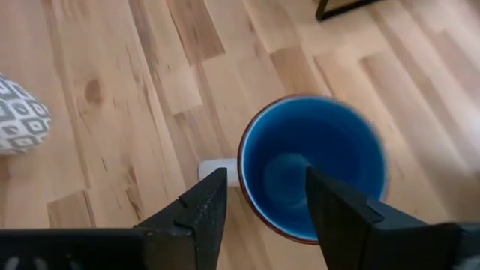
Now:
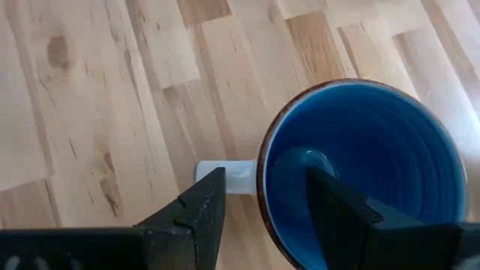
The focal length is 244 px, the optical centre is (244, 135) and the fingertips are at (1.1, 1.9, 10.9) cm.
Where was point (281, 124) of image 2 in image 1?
[254, 131]
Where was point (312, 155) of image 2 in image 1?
[296, 160]
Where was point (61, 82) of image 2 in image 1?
[95, 114]
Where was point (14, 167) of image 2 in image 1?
[60, 183]
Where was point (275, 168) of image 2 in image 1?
[267, 170]
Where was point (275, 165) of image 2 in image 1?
[267, 168]
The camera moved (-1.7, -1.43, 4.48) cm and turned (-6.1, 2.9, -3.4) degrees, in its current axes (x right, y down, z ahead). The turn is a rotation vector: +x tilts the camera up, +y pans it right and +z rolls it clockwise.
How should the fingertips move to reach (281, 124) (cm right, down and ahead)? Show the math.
In image 1: (254, 131)
Lens distortion: small
Without the rotation = (254, 131) rotated by (6.1, -2.9, 3.4) degrees = (243, 105)
Parallax in x = 243 − 281 = -38 px
Pixels from centre = 243 − 244 = -1 px
Depth = (focal length × move right − pixels from centre × move ahead) / parallax = (244 × (-1.7) − (-1) × 4.48) / (-38) = (-414.8 − (-4.48)) / (-38) = -410.32 / (-38) = 10.8 cm
Right of the camera = (x − centre x) × depth / focal length = (281 − 244) × 10.8 / 244 = 1.6 cm
Down from the camera = (y − centre y) × depth / focal length = (124 − 135) × 10.8 / 244 = -0.5 cm
From the fingertips = (right, down, depth) − fingertips = (1.6, -0.5, 10.8) − (1.1, 1.9, 10.9) = (0.5, -2.4, -0.1) cm
Between the fingers? no
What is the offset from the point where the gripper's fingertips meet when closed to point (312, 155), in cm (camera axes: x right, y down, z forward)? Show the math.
In image 1: (296, 160)
Lens distortion: small
Without the rotation = (296, 160) rotated by (6.1, -2.9, 3.4) degrees = (282, 136)
Parallax in x = 282 − 312 = -30 px
Pixels from centre = 282 − 244 = 38 px
Depth = (focal length × move right − pixels from centre × move ahead) / parallax = (244 × (-1.7) − 38 × 4.48) / (-30) = (-414.8 − 170.24) / (-30) = -585.04 / (-30) = 19.5 cm
Right of the camera = (x − centre x) × depth / focal length = (312 − 244) × 19.5 / 244 = 5.4 cm
Down from the camera = (y − centre y) × depth / focal length = (155 − 135) × 19.5 / 244 = 1.6 cm
From the fingertips = (right, down, depth) − fingertips = (5.4, 1.6, 19.5) − (1.1, 1.9, 10.9) = (4.3, -0.3, 8.6) cm
Between the fingers? no
